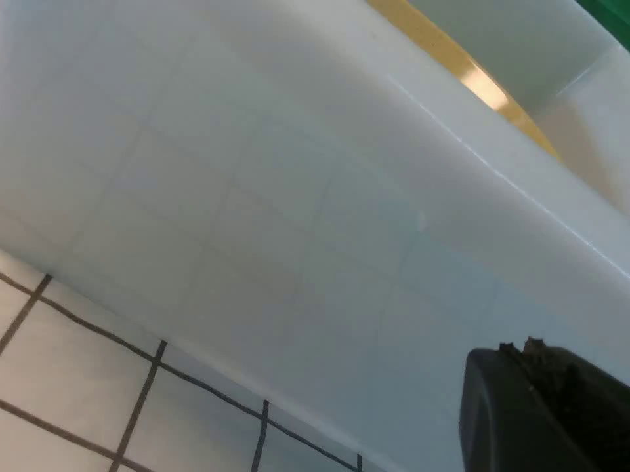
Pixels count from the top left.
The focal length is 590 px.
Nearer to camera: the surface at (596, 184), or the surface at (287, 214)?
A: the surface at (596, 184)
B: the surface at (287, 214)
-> B
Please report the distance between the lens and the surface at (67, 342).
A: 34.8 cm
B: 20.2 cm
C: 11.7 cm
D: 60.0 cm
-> B
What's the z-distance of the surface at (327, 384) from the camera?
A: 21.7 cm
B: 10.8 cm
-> A
